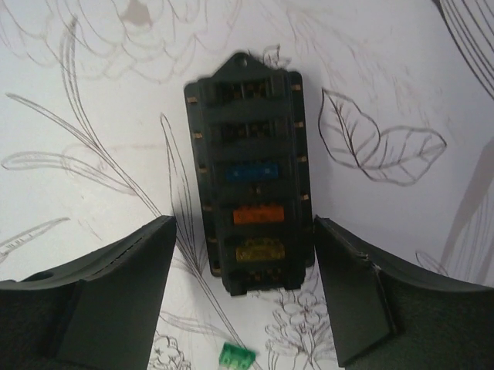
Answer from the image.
I need the length of the fuse box located at (245, 115).
Options: 106 millimetres | 56 millimetres
106 millimetres
Could you tell me whether the fuse box located at (245, 115) would fit into a gap 24 millimetres wide?
Options: No | Yes
No
What is the depth value of the blue fuse located at (259, 171)?
Options: 126 millimetres | 208 millimetres
126 millimetres
